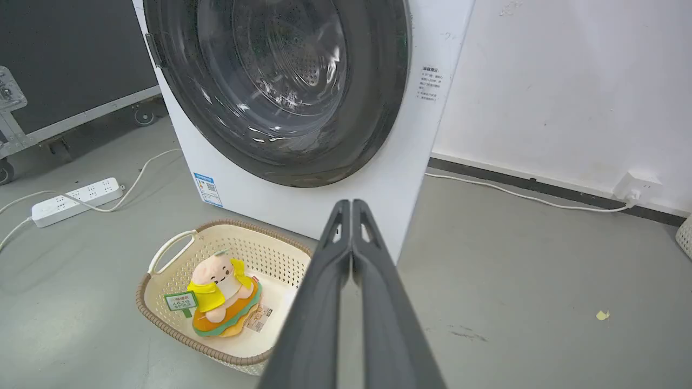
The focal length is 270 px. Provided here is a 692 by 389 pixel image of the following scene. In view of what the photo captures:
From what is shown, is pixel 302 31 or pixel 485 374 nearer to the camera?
pixel 302 31

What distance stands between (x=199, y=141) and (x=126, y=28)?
2.640 feet

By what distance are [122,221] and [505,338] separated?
105.9 cm

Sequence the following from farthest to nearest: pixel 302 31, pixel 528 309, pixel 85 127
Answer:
pixel 85 127 > pixel 528 309 > pixel 302 31

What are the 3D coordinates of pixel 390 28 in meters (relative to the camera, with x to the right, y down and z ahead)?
(0.058, -0.202, 0.326)

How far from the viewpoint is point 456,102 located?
89.0 cm

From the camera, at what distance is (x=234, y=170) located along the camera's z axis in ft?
2.17

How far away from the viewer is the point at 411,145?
45.0 cm

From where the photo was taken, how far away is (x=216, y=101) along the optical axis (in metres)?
0.54

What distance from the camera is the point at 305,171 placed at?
509mm

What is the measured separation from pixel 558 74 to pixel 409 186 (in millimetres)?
636

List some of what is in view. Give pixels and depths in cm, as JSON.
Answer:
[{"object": "door", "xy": [378, 108], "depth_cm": 38.7}]

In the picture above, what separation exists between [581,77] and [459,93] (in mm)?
325

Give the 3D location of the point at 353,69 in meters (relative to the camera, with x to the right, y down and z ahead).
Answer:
(0.014, -0.178, 0.385)

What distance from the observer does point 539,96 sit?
2.586 ft

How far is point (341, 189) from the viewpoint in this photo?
567mm

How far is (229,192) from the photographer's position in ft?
2.37

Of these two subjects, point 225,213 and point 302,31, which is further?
point 225,213
